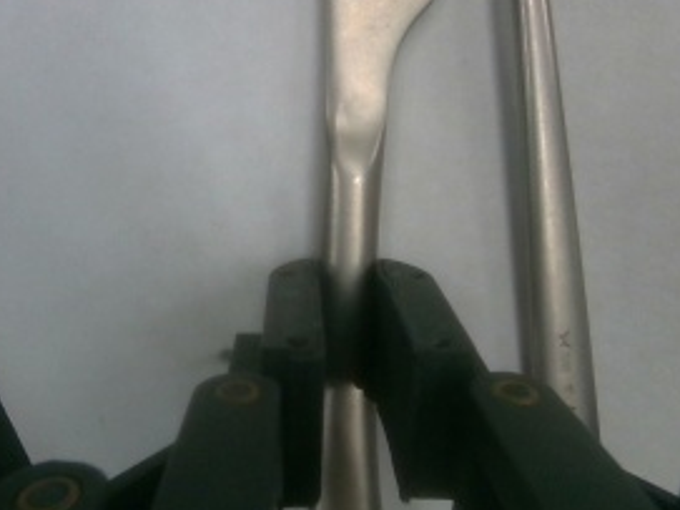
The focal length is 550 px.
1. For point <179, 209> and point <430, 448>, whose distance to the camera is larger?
Point <179, 209>
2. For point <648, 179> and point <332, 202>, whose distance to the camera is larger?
Point <648, 179>
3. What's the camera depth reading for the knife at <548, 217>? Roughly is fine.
0.11 m
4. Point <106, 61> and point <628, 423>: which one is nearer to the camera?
Point <106, 61>
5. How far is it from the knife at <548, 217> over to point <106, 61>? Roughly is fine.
0.09 m
